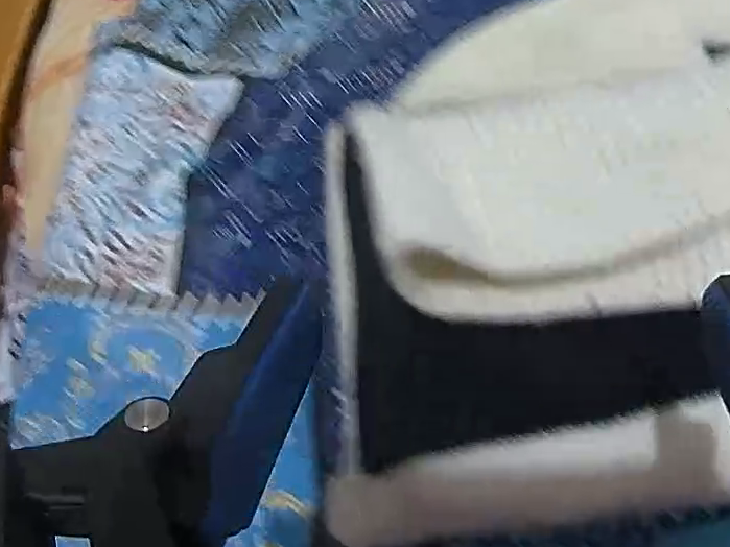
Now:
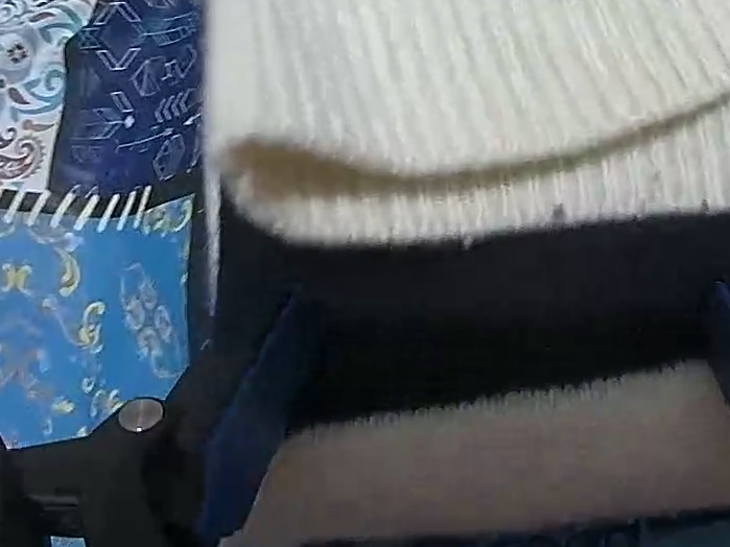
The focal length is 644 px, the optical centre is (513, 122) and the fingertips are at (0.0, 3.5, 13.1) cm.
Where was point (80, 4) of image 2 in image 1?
[194, 140]
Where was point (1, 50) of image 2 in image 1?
[126, 174]
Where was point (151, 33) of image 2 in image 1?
[260, 170]
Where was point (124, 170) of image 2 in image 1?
[243, 278]
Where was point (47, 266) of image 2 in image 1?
[171, 352]
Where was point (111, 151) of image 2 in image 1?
[229, 263]
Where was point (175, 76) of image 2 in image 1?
[285, 206]
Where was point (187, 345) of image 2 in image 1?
[306, 411]
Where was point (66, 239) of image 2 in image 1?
[189, 331]
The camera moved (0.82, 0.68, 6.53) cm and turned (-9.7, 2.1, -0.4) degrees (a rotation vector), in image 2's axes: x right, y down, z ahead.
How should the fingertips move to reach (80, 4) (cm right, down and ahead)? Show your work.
In image 1: (194, 140)
Lens distortion: too large to triangulate
Depth by eye ≈ 21.1 cm
Right of the camera ≈ -17.2 cm
Down from the camera ≈ -4.7 cm
Offset = (right, down, depth) - fingertips = (-17.2, -4.7, 21.1) - (0.0, 3.5, 13.1) = (-17.2, -8.2, 8.0) cm
Between the fingers? no
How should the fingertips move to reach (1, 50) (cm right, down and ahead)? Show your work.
In image 1: (126, 174)
Lens distortion: too large to triangulate
Depth by eye ≈ 19.3 cm
Right of the camera ≈ -20.2 cm
Down from the camera ≈ -2.8 cm
Offset = (right, down, depth) - fingertips = (-20.2, -2.8, 19.3) - (0.0, 3.5, 13.1) = (-20.2, -6.3, 6.2) cm
Between the fingers? no
